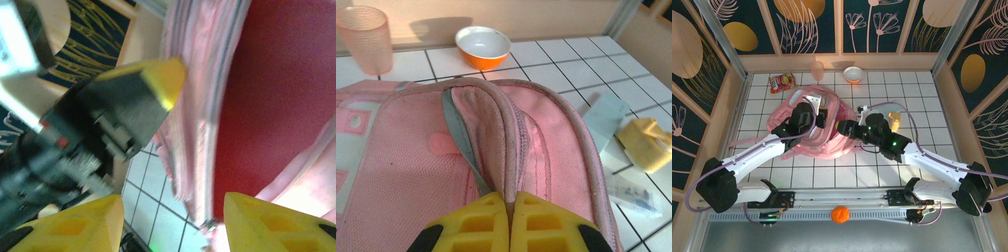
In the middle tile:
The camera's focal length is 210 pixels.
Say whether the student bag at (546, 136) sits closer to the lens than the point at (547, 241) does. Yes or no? no
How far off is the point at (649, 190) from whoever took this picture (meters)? 0.339 m
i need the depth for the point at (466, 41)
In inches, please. 17.8 in
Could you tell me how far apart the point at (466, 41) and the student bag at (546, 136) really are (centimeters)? 40.3 cm
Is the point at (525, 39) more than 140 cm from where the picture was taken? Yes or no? no
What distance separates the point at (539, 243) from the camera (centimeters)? 5.9 cm
